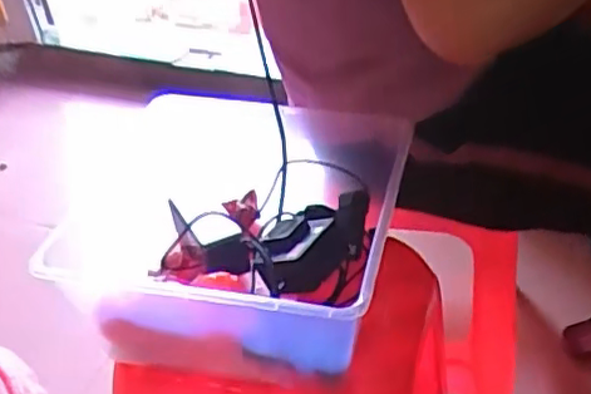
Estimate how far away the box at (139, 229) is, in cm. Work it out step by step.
Edges: (30, 258), (381, 258)
Real size ≈ 37.5 cm
Size in pixels = 381 - 30 = 351 px
Focal length ≈ 710 px
Distance = focal length × real size / size in pixels = 710 × 37.5 / 351 = 75.9 cm
